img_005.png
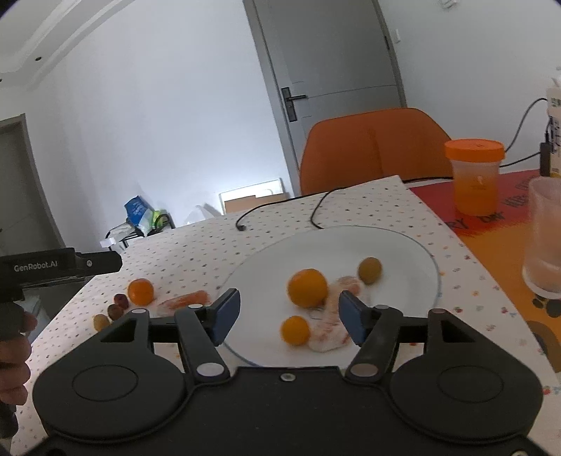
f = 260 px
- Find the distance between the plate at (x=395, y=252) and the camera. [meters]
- Estimated at 0.26 metres.
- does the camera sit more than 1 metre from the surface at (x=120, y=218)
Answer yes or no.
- Yes
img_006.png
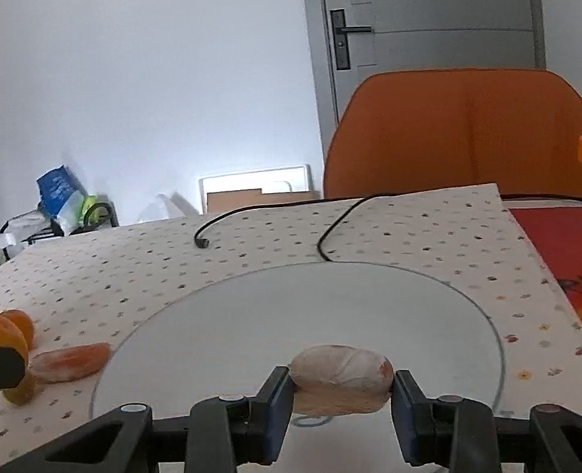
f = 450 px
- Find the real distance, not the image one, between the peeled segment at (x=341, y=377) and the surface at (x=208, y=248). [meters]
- Straight line: 0.37 metres.
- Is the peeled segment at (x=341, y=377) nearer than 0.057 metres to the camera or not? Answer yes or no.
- No
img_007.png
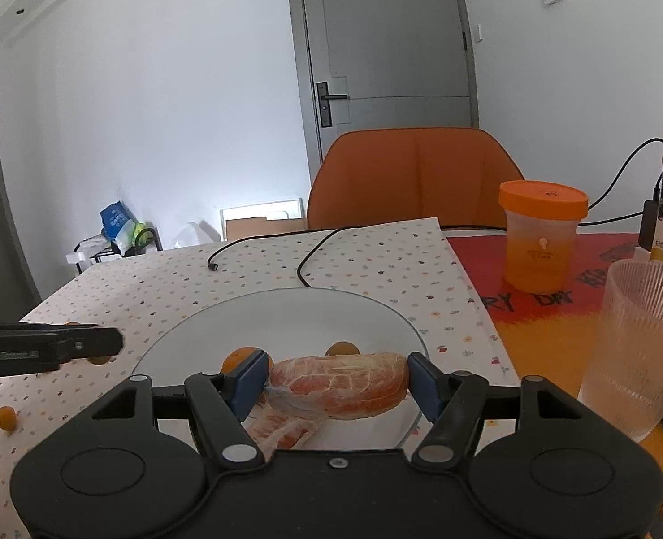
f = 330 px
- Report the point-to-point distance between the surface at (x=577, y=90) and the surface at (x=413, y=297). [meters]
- Approximately 0.84 metres.
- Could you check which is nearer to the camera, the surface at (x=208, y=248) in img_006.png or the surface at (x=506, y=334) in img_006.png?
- That would be the surface at (x=506, y=334) in img_006.png.
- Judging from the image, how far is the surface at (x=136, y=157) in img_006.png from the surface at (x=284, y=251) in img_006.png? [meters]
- I get 1.64 metres.
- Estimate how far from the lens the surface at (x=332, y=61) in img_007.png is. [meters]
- The surface at (x=332, y=61) in img_007.png sits about 1.41 metres away.
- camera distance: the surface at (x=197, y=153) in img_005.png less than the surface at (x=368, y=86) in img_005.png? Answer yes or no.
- No
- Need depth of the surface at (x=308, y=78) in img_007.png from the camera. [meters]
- It's 1.45 metres away.
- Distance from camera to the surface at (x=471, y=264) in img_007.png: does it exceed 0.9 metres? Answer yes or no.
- No
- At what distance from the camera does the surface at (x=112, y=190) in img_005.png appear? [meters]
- Estimated at 1.86 metres.
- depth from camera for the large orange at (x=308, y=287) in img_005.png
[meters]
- Maybe 0.23 metres.
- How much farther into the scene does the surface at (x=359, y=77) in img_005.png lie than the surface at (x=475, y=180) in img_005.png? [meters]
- By about 1.11 metres.
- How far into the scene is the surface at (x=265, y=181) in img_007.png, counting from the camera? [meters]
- Estimated at 1.70 metres.
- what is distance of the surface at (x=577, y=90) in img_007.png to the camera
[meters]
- I'd estimate 0.63 metres.
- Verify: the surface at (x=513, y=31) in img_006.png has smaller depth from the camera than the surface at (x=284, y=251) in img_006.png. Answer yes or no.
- No
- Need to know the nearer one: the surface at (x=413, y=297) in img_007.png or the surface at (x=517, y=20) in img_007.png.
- I'd say the surface at (x=413, y=297) in img_007.png.
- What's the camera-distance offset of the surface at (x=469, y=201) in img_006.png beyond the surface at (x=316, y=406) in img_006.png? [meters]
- 0.36 metres more distance.
